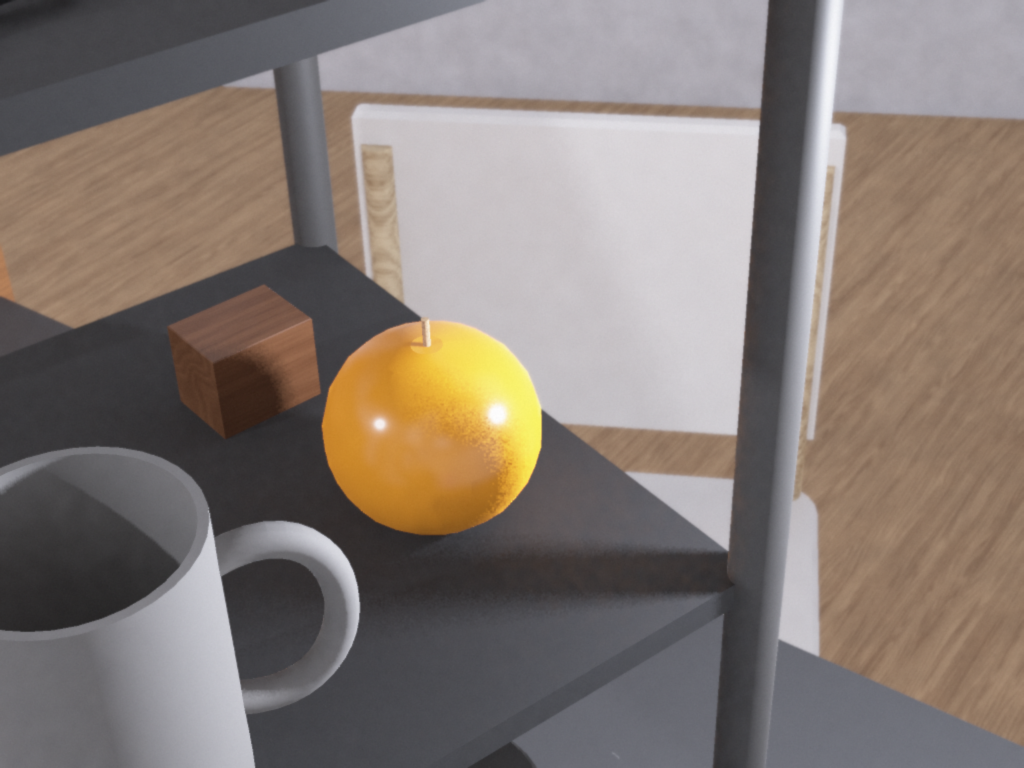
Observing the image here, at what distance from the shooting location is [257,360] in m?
0.585

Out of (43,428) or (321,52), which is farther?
(43,428)

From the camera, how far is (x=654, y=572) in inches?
20.82

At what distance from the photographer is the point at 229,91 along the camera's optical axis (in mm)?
3356

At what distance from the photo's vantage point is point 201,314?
0.598m

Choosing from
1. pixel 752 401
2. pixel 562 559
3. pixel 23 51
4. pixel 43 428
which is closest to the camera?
pixel 23 51

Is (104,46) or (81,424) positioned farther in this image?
(81,424)

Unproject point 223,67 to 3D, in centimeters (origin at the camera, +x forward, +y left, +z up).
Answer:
(31.3, 5.7, 6.2)

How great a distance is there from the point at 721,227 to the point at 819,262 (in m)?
0.090

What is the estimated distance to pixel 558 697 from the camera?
490 millimetres

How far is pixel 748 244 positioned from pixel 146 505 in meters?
1.013

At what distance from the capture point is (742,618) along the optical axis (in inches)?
20.82

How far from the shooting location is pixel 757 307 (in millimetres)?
458

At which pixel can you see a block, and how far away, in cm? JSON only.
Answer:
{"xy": [245, 360], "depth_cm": 58.1}

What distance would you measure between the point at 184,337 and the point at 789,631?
36.29 inches

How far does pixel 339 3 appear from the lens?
1.060 ft

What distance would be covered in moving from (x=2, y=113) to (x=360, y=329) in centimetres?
36.3

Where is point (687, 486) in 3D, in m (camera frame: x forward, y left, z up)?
(1.562, -0.172, -0.101)
